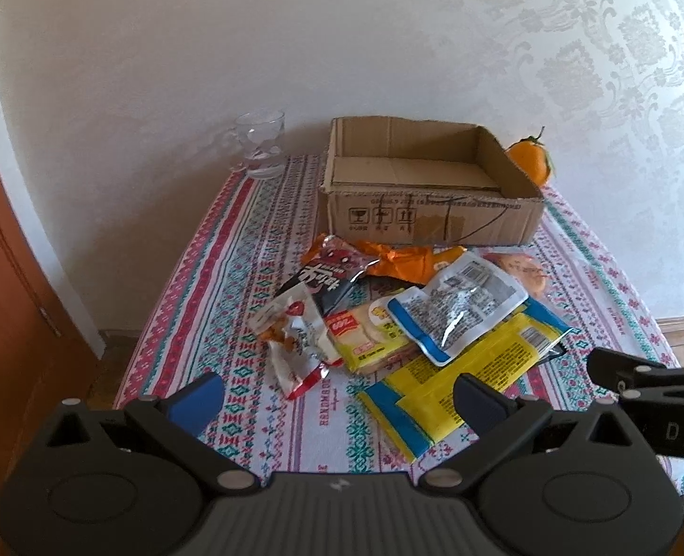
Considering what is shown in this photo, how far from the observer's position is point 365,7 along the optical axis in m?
0.415

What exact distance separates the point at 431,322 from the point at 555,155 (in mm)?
527

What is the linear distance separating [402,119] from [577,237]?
0.319m

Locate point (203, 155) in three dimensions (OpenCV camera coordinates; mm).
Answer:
(-247, -221, 570)

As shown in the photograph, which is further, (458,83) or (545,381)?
(458,83)

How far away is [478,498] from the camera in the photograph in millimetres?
51

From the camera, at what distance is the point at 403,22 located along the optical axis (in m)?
0.428

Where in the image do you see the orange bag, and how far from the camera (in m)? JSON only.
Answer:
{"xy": [404, 260], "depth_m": 0.333}

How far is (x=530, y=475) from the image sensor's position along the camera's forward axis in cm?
5.4

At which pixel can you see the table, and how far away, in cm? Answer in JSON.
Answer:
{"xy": [230, 268], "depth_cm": 36.1}

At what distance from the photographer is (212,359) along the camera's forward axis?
27.6 cm

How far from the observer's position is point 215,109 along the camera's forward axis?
517mm

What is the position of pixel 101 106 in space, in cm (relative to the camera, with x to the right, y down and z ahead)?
(-44.3, -32.3, 48.1)

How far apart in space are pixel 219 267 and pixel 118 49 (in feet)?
1.524

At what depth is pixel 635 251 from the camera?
69.3 centimetres

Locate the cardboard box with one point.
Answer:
(431,187)

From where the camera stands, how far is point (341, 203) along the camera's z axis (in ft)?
1.134

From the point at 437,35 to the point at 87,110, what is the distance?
2.075ft

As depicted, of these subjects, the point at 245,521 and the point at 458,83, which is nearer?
the point at 245,521
